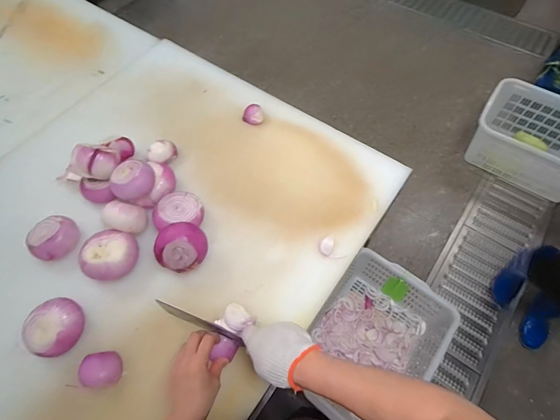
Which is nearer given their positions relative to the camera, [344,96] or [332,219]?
[332,219]

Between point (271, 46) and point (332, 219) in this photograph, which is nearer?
point (332, 219)

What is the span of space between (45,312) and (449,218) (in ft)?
5.027

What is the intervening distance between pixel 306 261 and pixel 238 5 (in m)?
2.348

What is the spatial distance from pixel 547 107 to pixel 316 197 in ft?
4.958

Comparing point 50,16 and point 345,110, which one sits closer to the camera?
point 50,16

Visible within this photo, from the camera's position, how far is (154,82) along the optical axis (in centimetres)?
88.8

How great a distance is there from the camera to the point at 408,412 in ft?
1.169

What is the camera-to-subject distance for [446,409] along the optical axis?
33.9 cm

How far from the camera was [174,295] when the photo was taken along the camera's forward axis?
0.618 metres

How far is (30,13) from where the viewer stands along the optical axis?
3.416ft

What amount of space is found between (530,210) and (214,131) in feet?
5.018

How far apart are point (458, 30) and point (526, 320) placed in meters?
1.809

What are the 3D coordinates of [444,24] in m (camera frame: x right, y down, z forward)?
(1.072, -1.210, 2.163)

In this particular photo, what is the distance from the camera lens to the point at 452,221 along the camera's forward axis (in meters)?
1.521

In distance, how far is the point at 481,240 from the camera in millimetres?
1468

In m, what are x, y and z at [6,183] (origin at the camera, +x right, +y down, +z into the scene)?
(-0.655, -0.063, 0.792)

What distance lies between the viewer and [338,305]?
3.459 feet

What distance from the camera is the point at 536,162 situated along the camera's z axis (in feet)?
4.919

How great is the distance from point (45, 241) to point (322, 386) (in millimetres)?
568

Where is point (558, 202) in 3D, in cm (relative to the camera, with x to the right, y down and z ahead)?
(128.3, -3.5, 152.6)

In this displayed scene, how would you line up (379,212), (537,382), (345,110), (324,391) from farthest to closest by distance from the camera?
1. (345,110)
2. (537,382)
3. (379,212)
4. (324,391)

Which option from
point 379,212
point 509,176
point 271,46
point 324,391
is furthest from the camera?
point 271,46
